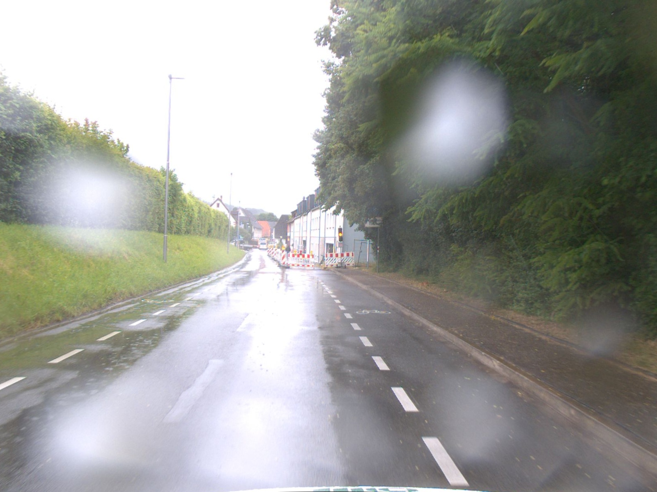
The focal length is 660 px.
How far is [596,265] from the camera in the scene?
10376mm

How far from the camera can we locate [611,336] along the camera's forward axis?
9.77 m

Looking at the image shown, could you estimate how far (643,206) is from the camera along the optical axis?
9150 mm

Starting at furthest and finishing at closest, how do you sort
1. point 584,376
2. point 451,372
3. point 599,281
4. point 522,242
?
point 522,242 → point 599,281 → point 451,372 → point 584,376

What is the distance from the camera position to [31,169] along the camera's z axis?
20239 mm

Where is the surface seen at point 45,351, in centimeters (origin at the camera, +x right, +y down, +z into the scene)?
(-509, 180, 1196)

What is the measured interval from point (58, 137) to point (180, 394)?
17.5 meters

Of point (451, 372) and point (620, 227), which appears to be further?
point (620, 227)

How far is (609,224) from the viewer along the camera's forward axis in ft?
35.5

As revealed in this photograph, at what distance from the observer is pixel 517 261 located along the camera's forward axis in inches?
547

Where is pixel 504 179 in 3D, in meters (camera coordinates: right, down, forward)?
(3.21, -1.15, 12.06)

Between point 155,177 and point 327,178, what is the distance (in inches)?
406

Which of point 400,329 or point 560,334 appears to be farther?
point 400,329

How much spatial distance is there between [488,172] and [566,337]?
4831mm

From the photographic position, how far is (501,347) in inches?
362

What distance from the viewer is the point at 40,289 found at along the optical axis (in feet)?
43.9

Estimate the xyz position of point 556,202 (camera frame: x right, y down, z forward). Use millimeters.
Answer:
(3329, -609, 9653)

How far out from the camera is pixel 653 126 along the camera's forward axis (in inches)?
359

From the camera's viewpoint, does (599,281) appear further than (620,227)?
No

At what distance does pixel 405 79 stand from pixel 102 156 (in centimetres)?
2242

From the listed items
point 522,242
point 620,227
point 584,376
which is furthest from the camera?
point 522,242

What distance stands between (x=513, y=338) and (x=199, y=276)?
22.4 m

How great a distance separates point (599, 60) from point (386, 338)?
5.91 metres
